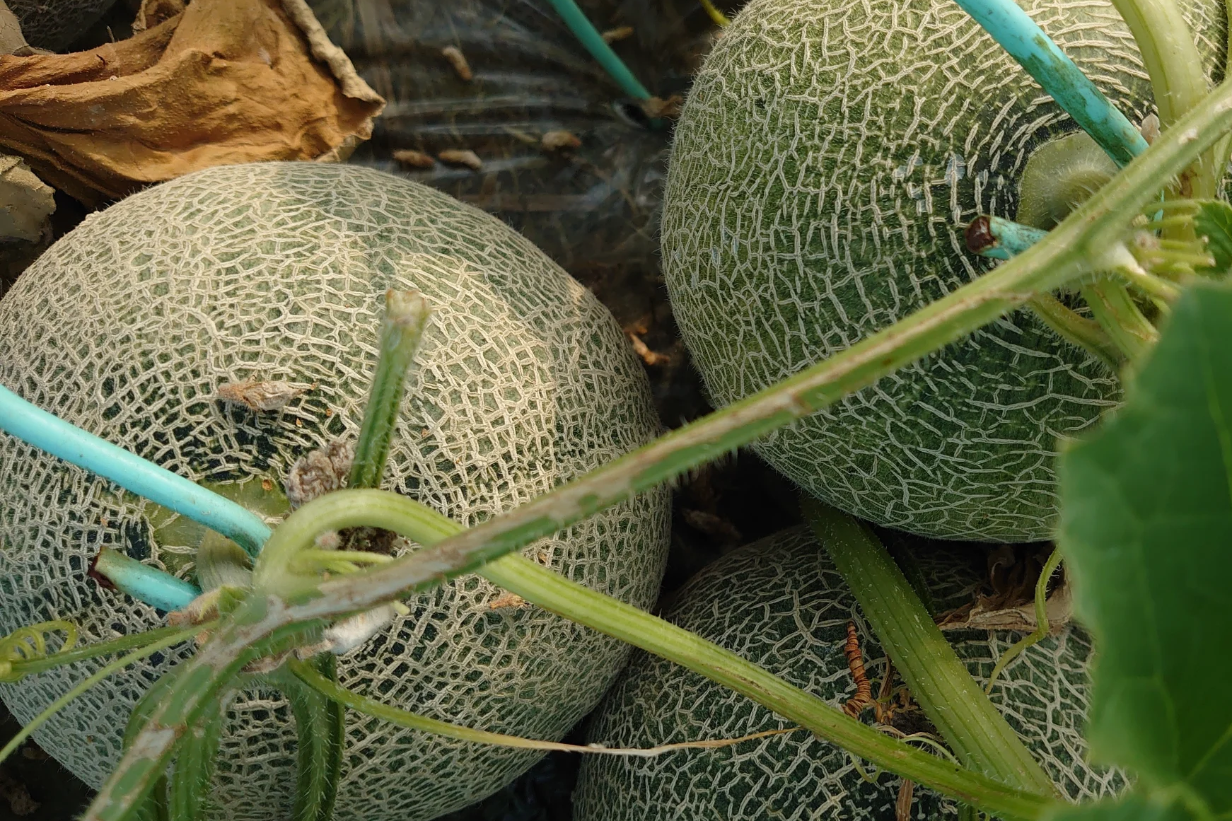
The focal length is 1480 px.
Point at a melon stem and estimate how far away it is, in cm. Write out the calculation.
Location: (925, 652)
Opposite edges: (806, 493), (1049, 796)
Apparent span = √((1049 − 806)² + (796 − 493)²) = 388 px
Actual span ≈ 9.3 cm
Depth = focal length × actual span ÷ apparent span = 1480 × 9.3 ÷ 388 = 35.5 cm
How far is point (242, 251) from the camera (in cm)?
33.6
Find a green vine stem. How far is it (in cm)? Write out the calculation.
Location: (642, 636)
Opposite edges: (303, 506), (1038, 806)
Apparent span = √((1038 − 303)² + (806 − 506)²) = 794 px
Actual span ≈ 14.8 cm
Depth = focal length × actual span ÷ apparent span = 1480 × 14.8 ÷ 794 = 27.6 cm
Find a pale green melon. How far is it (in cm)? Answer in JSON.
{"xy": [894, 199], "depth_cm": 31.7}
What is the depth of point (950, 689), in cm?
34.6
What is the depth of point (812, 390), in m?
0.221
